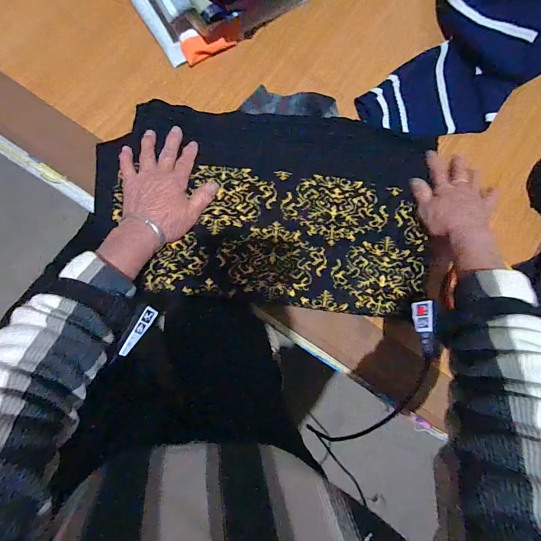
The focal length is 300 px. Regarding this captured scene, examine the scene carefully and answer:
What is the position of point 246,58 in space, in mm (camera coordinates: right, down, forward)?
(-37, -330, 461)

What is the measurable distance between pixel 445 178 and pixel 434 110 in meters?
0.13

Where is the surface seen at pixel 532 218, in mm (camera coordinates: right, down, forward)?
(425, -85, 490)

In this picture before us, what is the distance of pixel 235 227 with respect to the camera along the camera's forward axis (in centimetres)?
40.7

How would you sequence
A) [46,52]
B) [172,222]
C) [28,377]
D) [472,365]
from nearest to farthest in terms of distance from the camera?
[28,377] → [472,365] → [172,222] → [46,52]

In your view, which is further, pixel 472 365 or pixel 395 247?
pixel 395 247

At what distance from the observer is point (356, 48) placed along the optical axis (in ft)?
1.57

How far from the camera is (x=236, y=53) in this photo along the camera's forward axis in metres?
0.46

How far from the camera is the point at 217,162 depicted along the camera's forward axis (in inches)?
16.97

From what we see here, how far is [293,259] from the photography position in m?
0.41

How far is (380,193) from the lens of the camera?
453mm

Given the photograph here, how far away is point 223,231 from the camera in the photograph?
15.91 inches

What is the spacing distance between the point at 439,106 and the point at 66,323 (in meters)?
0.59

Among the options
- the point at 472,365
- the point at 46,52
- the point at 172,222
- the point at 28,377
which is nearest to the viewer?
the point at 28,377

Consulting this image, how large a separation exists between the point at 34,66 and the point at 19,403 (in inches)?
17.76

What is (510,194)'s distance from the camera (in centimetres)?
49.7

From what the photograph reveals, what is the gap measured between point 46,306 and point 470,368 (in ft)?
1.28

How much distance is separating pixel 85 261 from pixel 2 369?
118 millimetres

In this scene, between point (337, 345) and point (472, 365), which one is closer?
point (472, 365)

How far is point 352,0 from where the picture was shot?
0.48 m

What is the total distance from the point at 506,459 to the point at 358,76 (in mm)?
514

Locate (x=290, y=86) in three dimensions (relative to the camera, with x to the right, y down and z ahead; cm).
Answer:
(3.1, -28.9, 46.8)

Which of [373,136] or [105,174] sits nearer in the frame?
[105,174]
